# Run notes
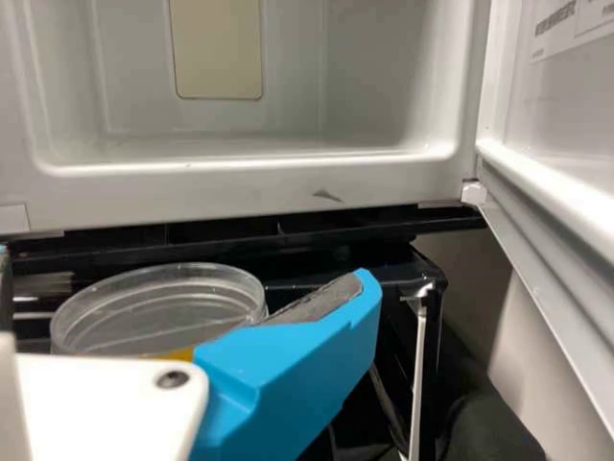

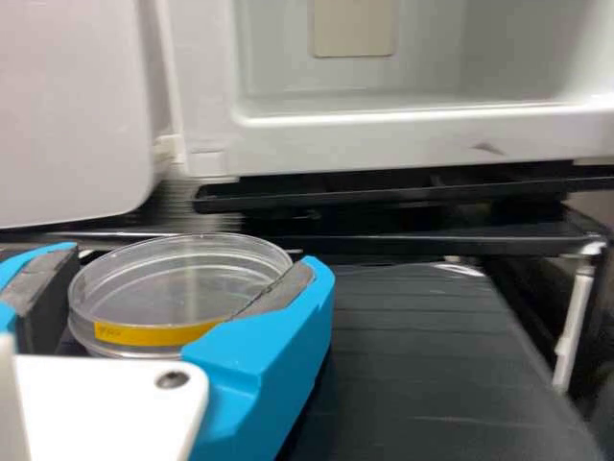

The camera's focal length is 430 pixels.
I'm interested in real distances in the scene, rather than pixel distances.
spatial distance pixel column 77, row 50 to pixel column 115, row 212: 10.8 cm
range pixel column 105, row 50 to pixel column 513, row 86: 34.3 cm
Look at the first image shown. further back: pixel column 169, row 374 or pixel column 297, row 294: Pixel column 297, row 294
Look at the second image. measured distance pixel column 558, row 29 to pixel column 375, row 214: 21.4 cm
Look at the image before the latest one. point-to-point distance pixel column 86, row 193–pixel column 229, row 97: 30.2 cm
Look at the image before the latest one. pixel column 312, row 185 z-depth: 27.4 cm
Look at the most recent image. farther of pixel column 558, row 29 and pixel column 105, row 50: Pixel column 558, row 29
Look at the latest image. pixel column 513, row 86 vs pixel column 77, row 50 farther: Pixel column 513, row 86
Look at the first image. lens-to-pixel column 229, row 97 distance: 50.7 cm
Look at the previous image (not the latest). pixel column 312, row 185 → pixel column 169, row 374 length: 21.4 cm
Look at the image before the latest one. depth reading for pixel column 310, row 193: 27.6 cm
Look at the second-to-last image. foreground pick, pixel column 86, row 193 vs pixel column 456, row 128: Pixel column 86, row 193
